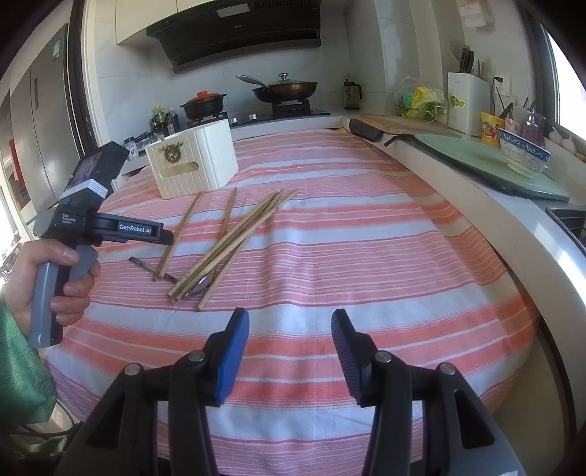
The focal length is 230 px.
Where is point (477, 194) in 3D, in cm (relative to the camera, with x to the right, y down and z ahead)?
(22.1, -6.9, 18.8)

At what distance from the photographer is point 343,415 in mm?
108

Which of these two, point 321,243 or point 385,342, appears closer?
point 385,342

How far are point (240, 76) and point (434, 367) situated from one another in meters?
0.945

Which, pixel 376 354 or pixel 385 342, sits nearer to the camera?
pixel 376 354

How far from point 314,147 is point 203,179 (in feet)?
1.026

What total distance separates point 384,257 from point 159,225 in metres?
0.232

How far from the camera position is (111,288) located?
8.53 inches

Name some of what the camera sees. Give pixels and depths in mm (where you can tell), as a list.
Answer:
- pot (203, 104): 863 mm
- pan (286, 88): 797 mm
- green tray (487, 157)
- knife block (467, 103)
- fridge (40, 121)
- patterned bowl (524, 156)

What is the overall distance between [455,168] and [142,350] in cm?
41.1

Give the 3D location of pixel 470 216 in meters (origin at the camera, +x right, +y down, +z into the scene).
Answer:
(0.226, -0.046, 0.211)

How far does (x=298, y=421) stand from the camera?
0.109 metres

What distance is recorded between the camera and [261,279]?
0.204 metres

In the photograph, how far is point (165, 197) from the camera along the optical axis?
1.356 ft

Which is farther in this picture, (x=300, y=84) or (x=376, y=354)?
(x=300, y=84)

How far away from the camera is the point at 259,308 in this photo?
177 millimetres

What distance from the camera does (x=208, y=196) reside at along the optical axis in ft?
1.256

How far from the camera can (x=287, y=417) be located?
11.1 centimetres
